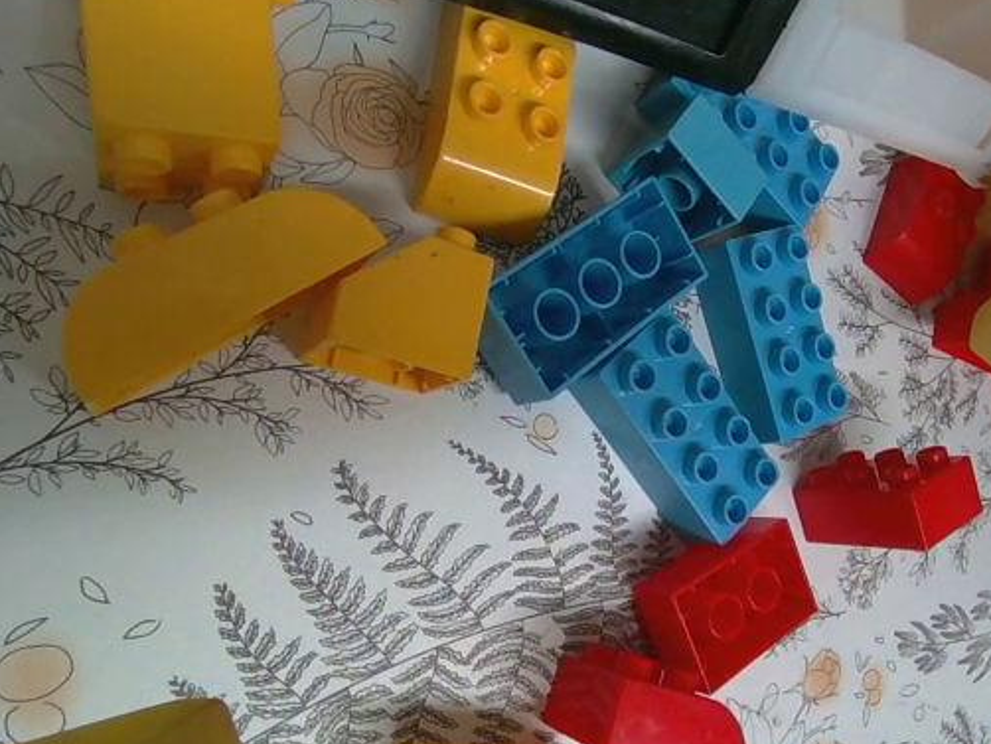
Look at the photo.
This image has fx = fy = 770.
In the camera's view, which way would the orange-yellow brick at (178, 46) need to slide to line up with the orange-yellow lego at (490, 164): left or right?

right

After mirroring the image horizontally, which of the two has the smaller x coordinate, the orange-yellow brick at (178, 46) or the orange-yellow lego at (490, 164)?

the orange-yellow lego

